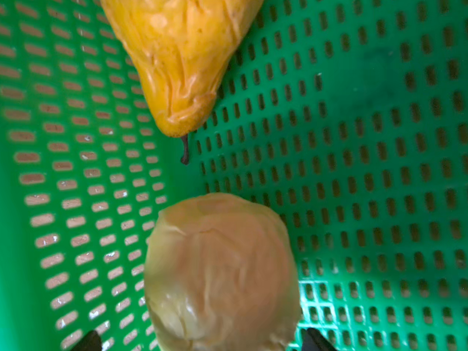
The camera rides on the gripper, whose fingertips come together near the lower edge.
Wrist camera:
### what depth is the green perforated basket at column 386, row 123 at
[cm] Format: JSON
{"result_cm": 10.8}

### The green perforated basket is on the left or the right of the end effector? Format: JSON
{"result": "right"}

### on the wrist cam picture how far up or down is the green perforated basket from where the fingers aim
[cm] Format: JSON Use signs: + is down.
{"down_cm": -6.8}

